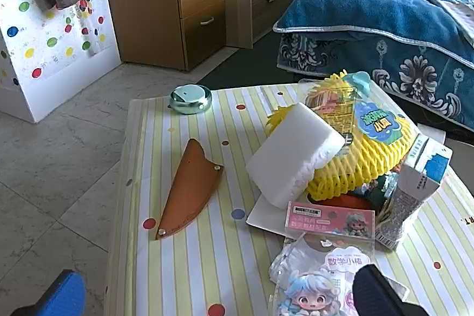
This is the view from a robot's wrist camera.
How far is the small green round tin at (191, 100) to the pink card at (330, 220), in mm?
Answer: About 292 millimetres.
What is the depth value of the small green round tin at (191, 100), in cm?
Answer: About 50.5 centimetres.
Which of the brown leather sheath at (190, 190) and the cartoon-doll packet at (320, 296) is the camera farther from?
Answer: The brown leather sheath.
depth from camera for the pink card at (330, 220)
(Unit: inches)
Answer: About 12.6 inches.
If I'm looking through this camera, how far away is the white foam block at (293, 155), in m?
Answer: About 0.337 metres.
